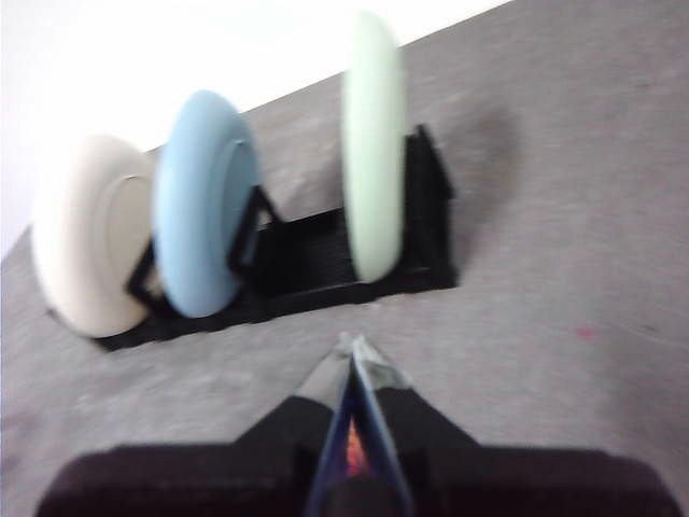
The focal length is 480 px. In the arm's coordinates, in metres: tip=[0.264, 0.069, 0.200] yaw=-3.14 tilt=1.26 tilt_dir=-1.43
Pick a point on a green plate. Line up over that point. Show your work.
Green plate: at (370, 145)
Spot straight below the gripper: below the image
Error right in the image ≈ -0.001 m
Error up in the image ≈ 0.167 m
Image right, in the arm's axes = (cos(yaw), sin(yaw)) = (cos(-3.14), sin(-3.14)) = (-1.000, -0.002)
Image up, in the arm's axes = (-sin(yaw), cos(yaw)) = (0.002, -1.000)
Move = error right * image right + error up * image up = -0.001 * (-1.000, -0.002) + 0.167 * (0.002, -1.000) = (0.001, -0.167) m
New position = tip + move = (0.264, 0.069) + (0.001, -0.167) = (0.265, -0.098) m
Distance to move = sqrt(0.001^2 + (-0.167)^2) = 0.167 m
Lined up before the move (within 0.02 m)? 0.167 >= 0.02, so no
